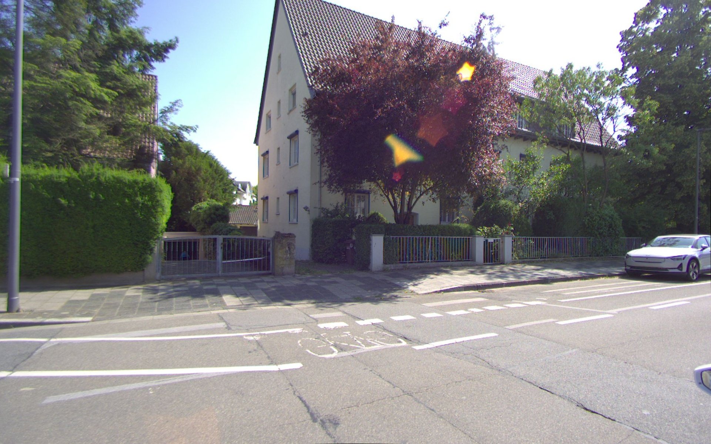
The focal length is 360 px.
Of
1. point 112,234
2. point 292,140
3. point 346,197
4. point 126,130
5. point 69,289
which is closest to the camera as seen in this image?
point 69,289

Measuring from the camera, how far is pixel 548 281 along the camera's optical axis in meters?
10.6

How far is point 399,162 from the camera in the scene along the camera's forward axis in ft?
38.2

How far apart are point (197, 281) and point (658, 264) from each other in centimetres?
1402

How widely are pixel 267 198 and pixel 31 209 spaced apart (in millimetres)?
16362

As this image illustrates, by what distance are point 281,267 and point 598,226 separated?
52.3 ft

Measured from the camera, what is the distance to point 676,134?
21275 mm

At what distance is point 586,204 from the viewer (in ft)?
60.2

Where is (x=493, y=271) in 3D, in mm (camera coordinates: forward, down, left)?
(11449, 1405, -4256)

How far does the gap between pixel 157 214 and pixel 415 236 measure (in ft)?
27.2

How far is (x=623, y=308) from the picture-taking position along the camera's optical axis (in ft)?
22.6

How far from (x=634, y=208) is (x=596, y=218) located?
13.7 ft

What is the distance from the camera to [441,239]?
1365 cm

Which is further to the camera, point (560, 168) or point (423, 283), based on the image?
point (560, 168)

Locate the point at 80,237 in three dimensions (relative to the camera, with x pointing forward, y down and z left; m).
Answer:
(8.09, 0.27, 6.16)

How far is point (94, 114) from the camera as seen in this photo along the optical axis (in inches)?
590

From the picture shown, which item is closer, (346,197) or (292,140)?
(346,197)

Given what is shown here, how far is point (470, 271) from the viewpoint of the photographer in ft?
36.7

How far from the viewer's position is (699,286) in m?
9.62

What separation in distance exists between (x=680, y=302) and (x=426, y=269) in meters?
5.88

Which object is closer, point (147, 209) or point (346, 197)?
point (147, 209)

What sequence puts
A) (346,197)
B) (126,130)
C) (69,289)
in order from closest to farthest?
(69,289), (126,130), (346,197)

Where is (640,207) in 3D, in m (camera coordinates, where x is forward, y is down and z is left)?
(20.49, -0.95, -15.83)
